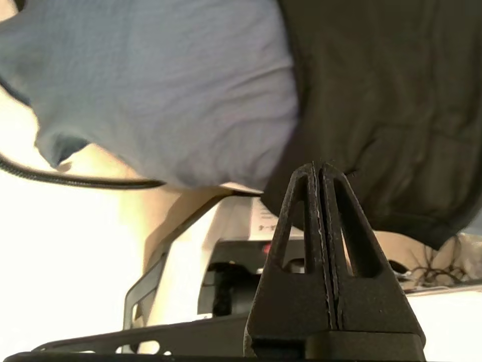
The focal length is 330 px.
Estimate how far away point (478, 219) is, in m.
0.719
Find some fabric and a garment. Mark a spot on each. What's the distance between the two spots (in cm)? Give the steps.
Fabric: at (155, 79), depth ≈ 34.6 cm
Garment: at (418, 69), depth ≈ 49.2 cm
Difference in the image plane ≈ 34.1 cm
Depth difference = 49.2 − 34.6 = 14.6 cm
Distance = √(difference in the image plane² + depth difference²) = √(34.1² + 14.6²) = 37.1 cm
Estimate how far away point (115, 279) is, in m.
0.773
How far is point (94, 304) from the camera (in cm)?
75.3
